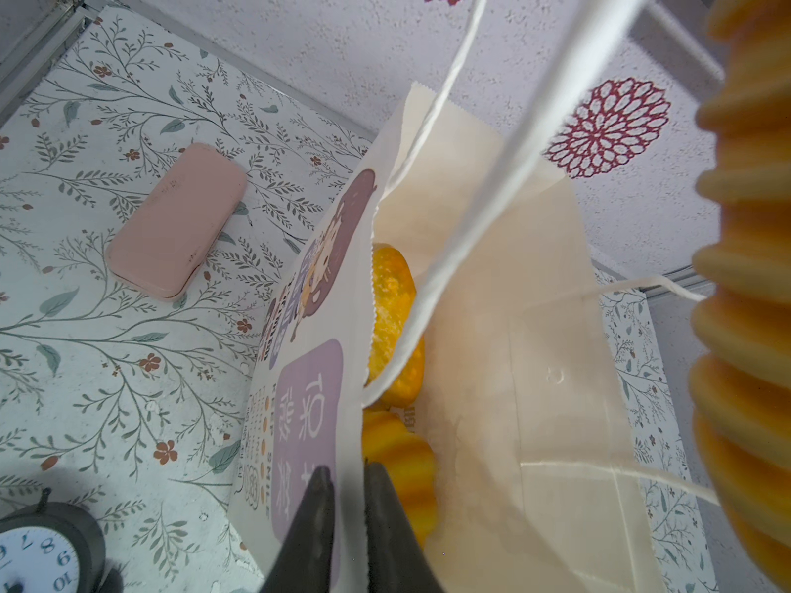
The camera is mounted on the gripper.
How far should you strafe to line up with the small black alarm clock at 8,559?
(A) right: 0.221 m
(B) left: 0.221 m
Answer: (B)
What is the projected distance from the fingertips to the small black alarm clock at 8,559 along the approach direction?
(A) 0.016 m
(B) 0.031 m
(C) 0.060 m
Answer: (C)
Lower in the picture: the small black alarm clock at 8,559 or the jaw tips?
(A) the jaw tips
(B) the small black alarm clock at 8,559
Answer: (B)
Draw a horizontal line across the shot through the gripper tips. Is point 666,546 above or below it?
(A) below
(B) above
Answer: (A)
